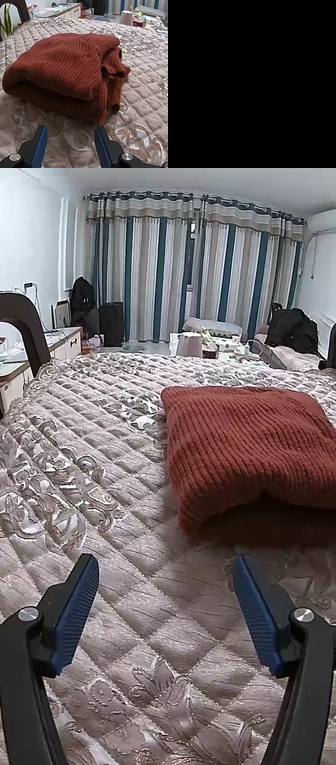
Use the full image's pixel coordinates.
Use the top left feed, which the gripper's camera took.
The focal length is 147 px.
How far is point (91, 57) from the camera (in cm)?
19.8
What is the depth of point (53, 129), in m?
0.192
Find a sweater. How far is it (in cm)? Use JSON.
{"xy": [61, 75], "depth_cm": 17.5}
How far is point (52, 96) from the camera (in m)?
0.192
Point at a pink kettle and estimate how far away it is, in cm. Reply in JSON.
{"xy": [127, 18], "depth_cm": 115.6}
